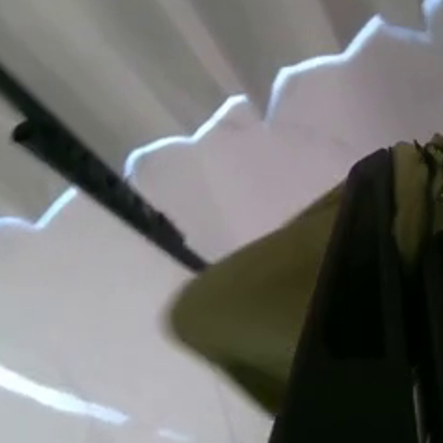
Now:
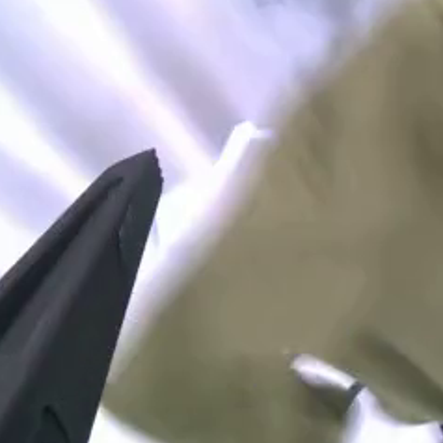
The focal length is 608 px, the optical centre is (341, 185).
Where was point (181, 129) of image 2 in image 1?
[306, 7]
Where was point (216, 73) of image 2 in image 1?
out of view
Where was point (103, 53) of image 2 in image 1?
out of view
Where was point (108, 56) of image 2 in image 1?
out of view
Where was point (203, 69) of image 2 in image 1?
out of view
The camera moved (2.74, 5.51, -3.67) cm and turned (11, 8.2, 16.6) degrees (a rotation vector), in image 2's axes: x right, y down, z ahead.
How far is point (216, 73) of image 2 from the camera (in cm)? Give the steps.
Match in image 1: out of view, so can't triangulate
Depth by eye ≈ 136.0 cm
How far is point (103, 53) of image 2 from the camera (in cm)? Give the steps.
Match in image 1: out of view, so can't triangulate
Depth by eye ≈ 116.1 cm
